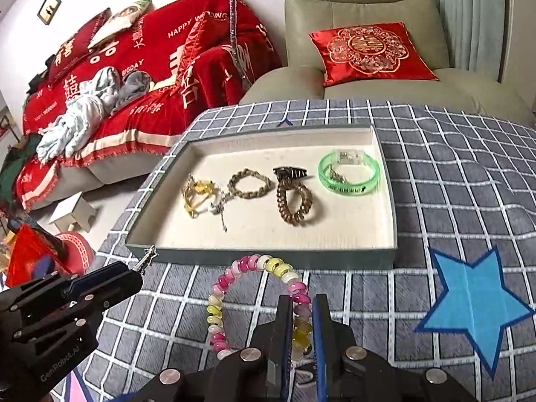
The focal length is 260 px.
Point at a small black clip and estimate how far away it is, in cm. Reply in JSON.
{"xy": [286, 172], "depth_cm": 30.0}
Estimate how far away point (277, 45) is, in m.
1.29
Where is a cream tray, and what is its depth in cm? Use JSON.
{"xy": [343, 232], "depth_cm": 26.3}
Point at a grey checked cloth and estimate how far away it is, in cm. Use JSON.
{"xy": [476, 184], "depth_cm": 28.2}
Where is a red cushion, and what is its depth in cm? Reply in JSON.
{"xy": [379, 51], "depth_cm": 74.2}
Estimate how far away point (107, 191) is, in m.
1.42
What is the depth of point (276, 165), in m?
0.35
